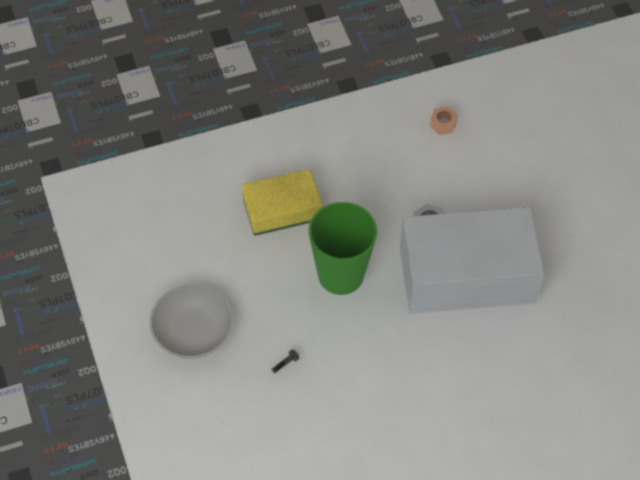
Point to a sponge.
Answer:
[281, 201]

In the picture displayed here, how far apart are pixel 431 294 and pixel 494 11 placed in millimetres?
1455

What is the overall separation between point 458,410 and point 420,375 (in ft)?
0.20

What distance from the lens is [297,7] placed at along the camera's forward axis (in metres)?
3.06

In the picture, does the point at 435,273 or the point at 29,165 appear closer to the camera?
the point at 435,273

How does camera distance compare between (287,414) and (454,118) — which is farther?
(454,118)

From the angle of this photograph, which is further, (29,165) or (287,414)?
(29,165)

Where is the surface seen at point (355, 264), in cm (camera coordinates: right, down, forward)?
(4.2, 2.9, 170.5)

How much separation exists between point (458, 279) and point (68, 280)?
1.19 metres

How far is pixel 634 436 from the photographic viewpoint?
5.542ft

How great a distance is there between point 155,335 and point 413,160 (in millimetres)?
416

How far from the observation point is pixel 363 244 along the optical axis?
1.76 m

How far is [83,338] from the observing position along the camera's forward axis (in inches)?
104.46

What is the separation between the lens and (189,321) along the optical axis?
5.765ft

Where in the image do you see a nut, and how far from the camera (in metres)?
[445,114], 1.915 metres

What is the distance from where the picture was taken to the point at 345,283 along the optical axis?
1.75 meters

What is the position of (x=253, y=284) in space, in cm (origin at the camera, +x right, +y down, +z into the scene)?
(-8.2, 5.5, 178.9)

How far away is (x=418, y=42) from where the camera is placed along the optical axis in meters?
3.02

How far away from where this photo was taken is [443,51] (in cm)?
300.6
